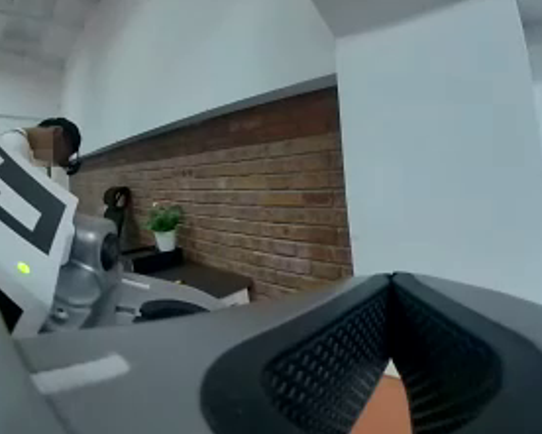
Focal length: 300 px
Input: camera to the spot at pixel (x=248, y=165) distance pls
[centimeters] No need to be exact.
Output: ~120cm
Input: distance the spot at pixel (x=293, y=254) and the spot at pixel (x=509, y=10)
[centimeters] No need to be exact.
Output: ~97cm
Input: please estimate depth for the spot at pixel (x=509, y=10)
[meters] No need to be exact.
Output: ~0.30m
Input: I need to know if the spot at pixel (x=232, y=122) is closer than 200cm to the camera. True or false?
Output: true
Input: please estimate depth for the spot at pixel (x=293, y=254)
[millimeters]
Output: ~1090mm
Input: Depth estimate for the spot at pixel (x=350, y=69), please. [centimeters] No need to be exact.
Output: ~57cm
